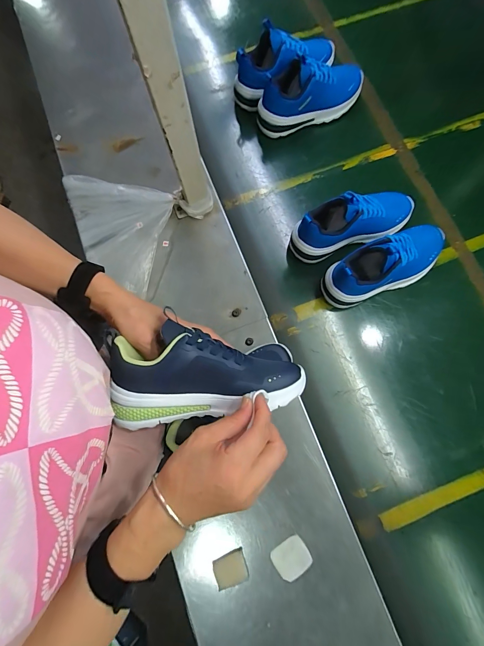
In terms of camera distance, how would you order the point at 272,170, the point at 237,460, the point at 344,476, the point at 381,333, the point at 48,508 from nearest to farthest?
the point at 48,508 → the point at 237,460 → the point at 344,476 → the point at 381,333 → the point at 272,170

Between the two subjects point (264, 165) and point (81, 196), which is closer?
point (81, 196)

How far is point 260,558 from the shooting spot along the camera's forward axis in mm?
444

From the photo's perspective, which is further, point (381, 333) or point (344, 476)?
point (381, 333)

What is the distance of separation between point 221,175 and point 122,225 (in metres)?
0.231

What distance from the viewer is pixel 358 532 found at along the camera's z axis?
0.462 meters

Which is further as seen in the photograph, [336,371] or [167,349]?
[336,371]

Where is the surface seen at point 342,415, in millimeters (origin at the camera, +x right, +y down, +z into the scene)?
(170, 157, 515)

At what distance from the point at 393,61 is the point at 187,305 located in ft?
2.853

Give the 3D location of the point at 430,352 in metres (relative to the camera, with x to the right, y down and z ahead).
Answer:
(0.338, 0.052, 0.543)

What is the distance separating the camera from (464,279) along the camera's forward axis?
56.8 cm

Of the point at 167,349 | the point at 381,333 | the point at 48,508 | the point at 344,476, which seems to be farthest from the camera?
the point at 381,333

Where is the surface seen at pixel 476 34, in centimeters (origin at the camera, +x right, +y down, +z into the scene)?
(58.8, -72.4, 76.1)

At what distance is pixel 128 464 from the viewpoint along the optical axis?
0.353 meters

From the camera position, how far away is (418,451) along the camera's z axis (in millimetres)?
500

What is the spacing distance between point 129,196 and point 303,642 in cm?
76.4

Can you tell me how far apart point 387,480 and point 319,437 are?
0.412ft

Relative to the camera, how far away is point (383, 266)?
1.591ft

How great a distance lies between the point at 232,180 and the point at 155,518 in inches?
23.64

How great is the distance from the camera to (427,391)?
1.721ft

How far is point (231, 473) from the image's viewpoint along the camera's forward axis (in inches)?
9.78

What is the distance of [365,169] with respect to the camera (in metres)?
0.637

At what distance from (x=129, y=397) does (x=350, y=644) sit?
0.478 m
